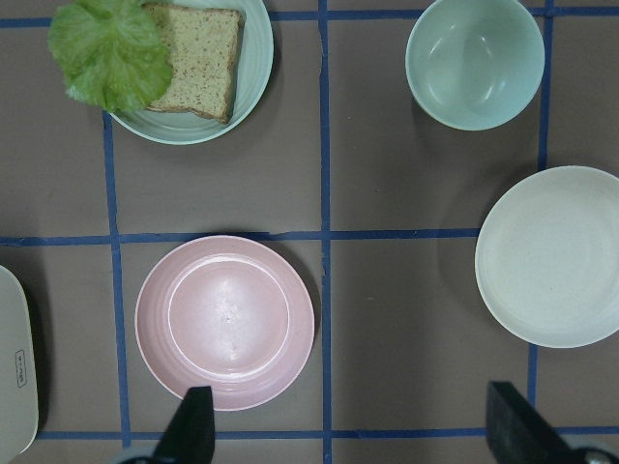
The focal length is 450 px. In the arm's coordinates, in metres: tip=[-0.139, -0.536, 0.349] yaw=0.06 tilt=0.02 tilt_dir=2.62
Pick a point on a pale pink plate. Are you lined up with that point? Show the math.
Pale pink plate: at (224, 313)
Where the gripper would land: (327, 253)
Error right in the picture: about -0.120 m
Error up in the picture: about -0.071 m
Picture right, in the arm's axes = (cos(yaw), sin(yaw)) = (cos(0.06), sin(0.06)) = (0.998, 0.060)
Picture up, in the arm's axes = (-sin(yaw), cos(yaw)) = (-0.060, 0.998)
Move = error right * picture right + error up * picture up = -0.120 * (0.998, 0.060) + (-0.071) * (-0.060, 0.998) = (-0.115, -0.078) m
New position = tip + move = (-0.139, -0.536) + (-0.115, -0.078) = (-0.254, -0.614) m
Distance to move = sqrt((-0.115)^2 + (-0.078)^2) = 0.139 m
Lined up (within 0.02 m)? 0.139 >= 0.02, so no
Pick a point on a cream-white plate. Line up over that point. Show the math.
Cream-white plate: at (546, 253)
Where the gripper would land: (327, 253)
Error right in the picture: about 0.247 m
Error up in the picture: about -0.002 m
Picture right, in the arm's axes = (cos(yaw), sin(yaw)) = (cos(0.06), sin(0.06)) = (0.998, 0.060)
Picture up, in the arm's axes = (-sin(yaw), cos(yaw)) = (-0.060, 0.998)
Move = error right * picture right + error up * picture up = 0.247 * (0.998, 0.060) + (-0.002) * (-0.060, 0.998) = (0.247, 0.013) m
New position = tip + move = (-0.139, -0.536) + (0.247, 0.013) = (0.108, -0.523) m
Distance to move = sqrt(0.247^2 + 0.013^2) = 0.247 m
Already lined up (within 0.02 m)? 0.247 >= 0.02, so no
